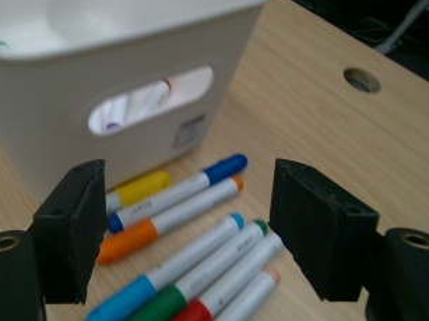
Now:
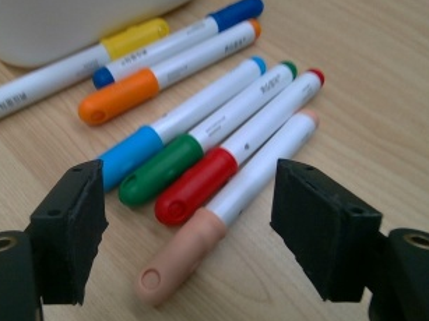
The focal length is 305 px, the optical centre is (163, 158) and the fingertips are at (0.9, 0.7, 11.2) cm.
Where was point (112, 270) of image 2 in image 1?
out of view
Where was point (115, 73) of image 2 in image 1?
[124, 221]
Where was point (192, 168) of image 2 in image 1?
[176, 318]
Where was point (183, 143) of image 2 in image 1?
[170, 294]
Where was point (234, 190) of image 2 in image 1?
out of view
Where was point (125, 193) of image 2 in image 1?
out of view
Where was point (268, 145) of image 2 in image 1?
[237, 301]
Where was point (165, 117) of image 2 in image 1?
[159, 268]
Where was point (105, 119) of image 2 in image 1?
[113, 261]
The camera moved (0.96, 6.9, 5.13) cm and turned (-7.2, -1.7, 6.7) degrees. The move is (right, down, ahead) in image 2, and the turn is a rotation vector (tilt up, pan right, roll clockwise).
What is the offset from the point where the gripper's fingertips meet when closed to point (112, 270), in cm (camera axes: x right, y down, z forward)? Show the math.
Same point in image 1: out of view, so can't triangulate
Estimated depth ≈ 13.9 cm
Right of the camera = (x − centre x) × depth ÷ focal length = (112 − 163) × 13.9 ÷ 305 = -2.3 cm
Down from the camera = (y − centre y) × depth ÷ focal length = (270 − 158) × 13.9 ÷ 305 = 5.1 cm
From the fingertips = (right, down, depth) − fingertips = (-2.3, 5.1, 13.9) − (0.9, 0.7, 11.2) = (-3.2, 4.4, 2.7) cm
Is that point where the fingertips would close? no
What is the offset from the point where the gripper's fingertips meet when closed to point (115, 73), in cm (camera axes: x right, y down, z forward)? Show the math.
Same point in image 1: (124, 221)
Lens distortion: small
Without the rotation = (124, 221) rotated by (7.2, 1.7, -6.7) degrees = (139, 185)
Parallax in y = 185 − 73 = 112 px
Pixels from centre = 185 − 158 = 27 px
Depth = (focal length × move down − pixels from centre × move ahead) ÷ parallax = (305 × 6.9 − 27 × 5.13) ÷ 112 = (2104.5 − 138.51) ÷ 112 = 1965.99 ÷ 112 = 17.6 cm
Right of the camera = (x − centre x) × depth ÷ focal length = (115 − 163) × 17.6 ÷ 305 = -2.8 cm
Down from the camera = (y − centre y) × depth ÷ focal length = (73 − 158) × 17.6 ÷ 305 = -4.9 cm
From the fingertips = (right, down, depth) − fingertips = (-2.8, -4.9, 17.6) − (0.9, 0.7, 11.2) = (-3.7, -5.6, 6.4) cm
Is that point where the fingertips would close? no
